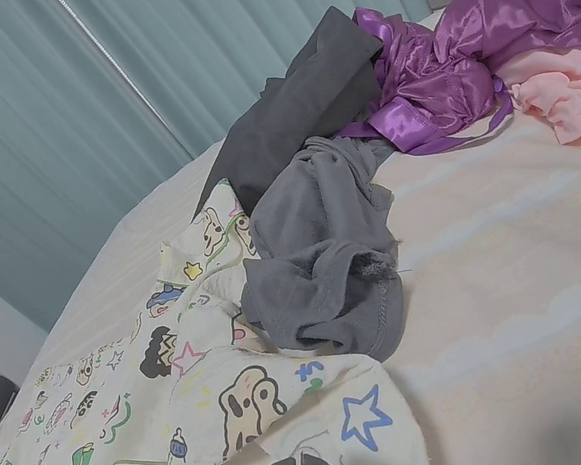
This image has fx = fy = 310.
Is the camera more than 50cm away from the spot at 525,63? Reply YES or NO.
NO
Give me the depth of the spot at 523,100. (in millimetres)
217mm.
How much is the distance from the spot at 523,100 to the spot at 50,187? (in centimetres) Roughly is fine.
My estimate is 188cm.
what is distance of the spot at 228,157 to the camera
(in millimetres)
I'd say 302mm.
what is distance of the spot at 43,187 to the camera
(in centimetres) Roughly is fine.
Looks like 141cm.
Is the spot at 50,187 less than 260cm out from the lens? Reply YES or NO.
YES
